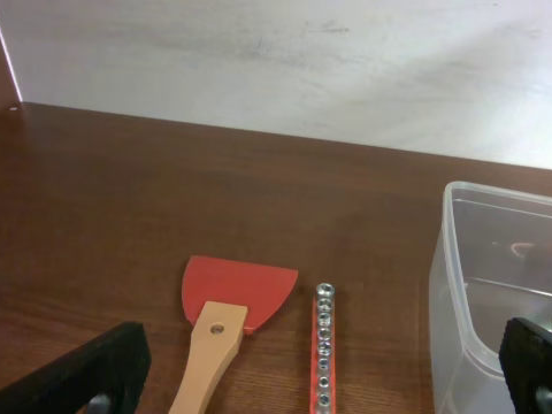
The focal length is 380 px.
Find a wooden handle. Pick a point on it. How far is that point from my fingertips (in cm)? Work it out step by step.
Where the fingertips would meet: pixel (323, 340), depth: about 9.5 cm
Wooden handle: pixel (217, 328), depth: about 27.5 cm
Forward = object depth - fingertip depth = 27.5 - 9.5 = 18.0 cm
Right of the fingertips: about -8.0 cm
Down from the fingertips: about 5.5 cm
Distance = sqrt(forward^2 + right^2 + down^2) = sqrt(18.0^2 + (-8.0)^2 + 5.5^2) = 20.5 cm
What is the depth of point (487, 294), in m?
0.35
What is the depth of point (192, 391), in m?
0.23
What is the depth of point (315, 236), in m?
0.41
